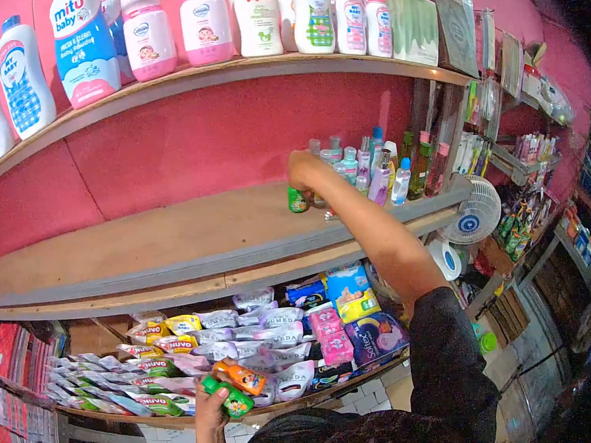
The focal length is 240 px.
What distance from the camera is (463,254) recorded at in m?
1.264

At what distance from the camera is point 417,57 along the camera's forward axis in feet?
1.121

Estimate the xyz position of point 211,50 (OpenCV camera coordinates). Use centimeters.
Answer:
(-9.5, -21.6, 23.0)

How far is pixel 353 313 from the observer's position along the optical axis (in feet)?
2.193

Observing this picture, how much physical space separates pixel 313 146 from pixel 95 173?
568mm

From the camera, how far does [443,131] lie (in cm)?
59.5

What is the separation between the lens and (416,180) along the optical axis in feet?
1.928

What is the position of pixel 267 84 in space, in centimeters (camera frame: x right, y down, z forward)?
(-5.9, -34.2, 52.5)

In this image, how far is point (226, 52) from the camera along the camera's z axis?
0.245 m

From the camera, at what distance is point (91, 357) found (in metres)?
0.477

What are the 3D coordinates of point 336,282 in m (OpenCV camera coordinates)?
(0.131, 0.188, 0.719)

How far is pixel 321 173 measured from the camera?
1.218 feet

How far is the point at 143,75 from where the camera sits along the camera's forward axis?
0.714 feet
